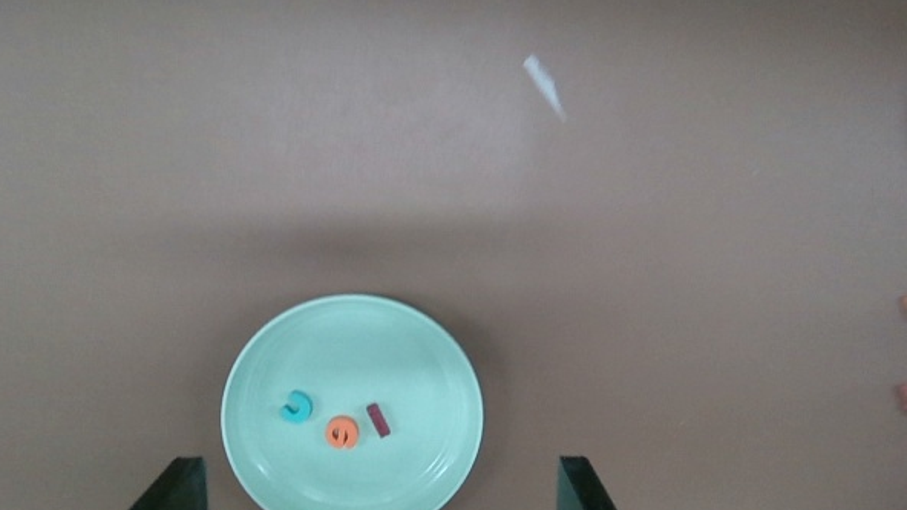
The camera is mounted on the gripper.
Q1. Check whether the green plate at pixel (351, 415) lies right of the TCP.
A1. Nope.

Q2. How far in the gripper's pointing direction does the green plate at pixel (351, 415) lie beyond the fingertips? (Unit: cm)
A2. 29.6cm.

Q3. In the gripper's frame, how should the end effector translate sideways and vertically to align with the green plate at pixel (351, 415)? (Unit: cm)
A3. Left 4.5cm, then down 9.8cm.

